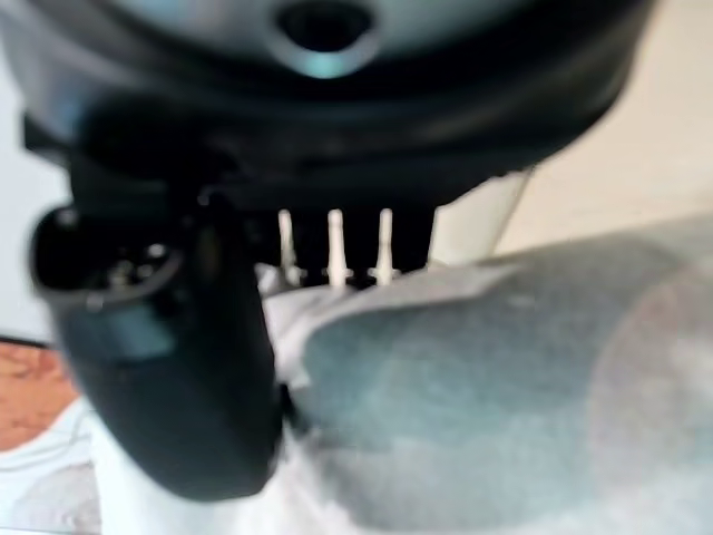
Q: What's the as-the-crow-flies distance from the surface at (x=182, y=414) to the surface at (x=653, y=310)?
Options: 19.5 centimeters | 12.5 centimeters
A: 12.5 centimeters
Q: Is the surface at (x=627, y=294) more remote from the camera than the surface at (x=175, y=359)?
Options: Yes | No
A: Yes
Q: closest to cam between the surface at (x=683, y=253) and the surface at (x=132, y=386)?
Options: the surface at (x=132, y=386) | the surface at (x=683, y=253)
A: the surface at (x=132, y=386)
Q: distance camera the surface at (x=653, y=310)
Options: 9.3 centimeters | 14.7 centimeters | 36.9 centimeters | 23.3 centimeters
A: 9.3 centimeters
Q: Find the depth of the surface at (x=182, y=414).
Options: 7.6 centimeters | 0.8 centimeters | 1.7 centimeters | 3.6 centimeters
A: 7.6 centimeters
